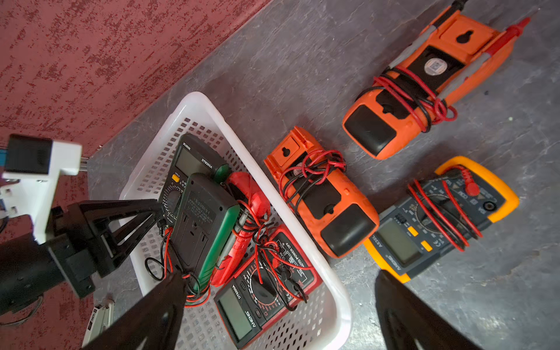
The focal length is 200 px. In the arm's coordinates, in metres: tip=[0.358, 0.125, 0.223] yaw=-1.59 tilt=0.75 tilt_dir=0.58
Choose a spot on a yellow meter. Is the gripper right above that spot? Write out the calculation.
Yellow meter: pixel (439, 218)
Where the gripper would land: (339, 235)
Gap right in the image: about 0.097 m
Gap up in the image: about 0.023 m
Image right, in the arm's axes = (cos(yaw), sin(yaw)) = (cos(-1.59), sin(-1.59)) = (-0.019, -1.000)
Image up, in the arm's axes = (-sin(yaw), cos(yaw)) = (1.000, -0.019)
Move = gap right * image right + gap up * image up = 0.097 * (-0.019, -1.000) + 0.023 * (1.000, -0.019) = (0.021, -0.097) m
Target = tip + move = (0.358, 0.125) + (0.021, -0.097) = (0.379, 0.028) m
Length of the move = sqrt(0.021^2 + (-0.097)^2) = 0.099 m
Lined up (within 0.02 m)? 0.099 >= 0.02, so no
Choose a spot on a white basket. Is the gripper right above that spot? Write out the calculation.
White basket: pixel (248, 159)
Where the gripper would land: (339, 235)
Gap right in the image: about -0.093 m
Gap up in the image: about 0.083 m
Image right, in the arm's axes = (cos(yaw), sin(yaw)) = (cos(-1.59), sin(-1.59)) = (-0.019, -1.000)
Image up, in the arm's axes = (-sin(yaw), cos(yaw)) = (1.000, -0.019)
Move = gap right * image right + gap up * image up = -0.093 * (-0.019, -1.000) + 0.083 * (1.000, -0.019) = (0.085, 0.091) m
Target = tip + move = (0.358, 0.125) + (0.085, 0.091) = (0.443, 0.216) m
Length of the move = sqrt(0.085^2 + 0.091^2) = 0.125 m
Lined up (within 0.02 m)? 0.125 >= 0.02, so no
